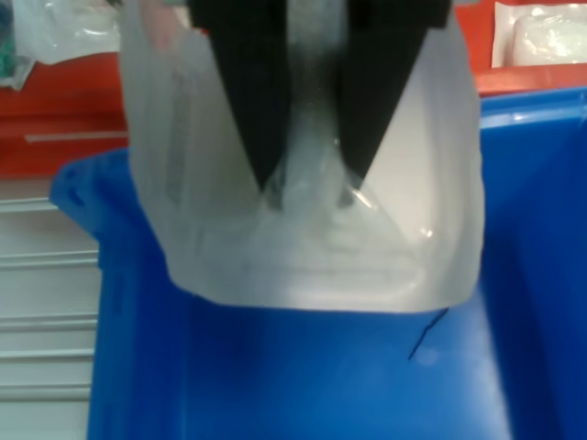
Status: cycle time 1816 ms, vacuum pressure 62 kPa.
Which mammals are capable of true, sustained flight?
Bats
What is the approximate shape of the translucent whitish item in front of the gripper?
Roughly square with rounded corners
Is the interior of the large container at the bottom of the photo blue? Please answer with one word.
Yes
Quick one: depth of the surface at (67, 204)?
245 mm
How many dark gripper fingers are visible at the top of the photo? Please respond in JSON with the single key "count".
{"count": 2}
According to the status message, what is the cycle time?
The cycle time is 1816 ms.
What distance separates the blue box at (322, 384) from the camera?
301 mm
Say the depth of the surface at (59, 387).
320 mm
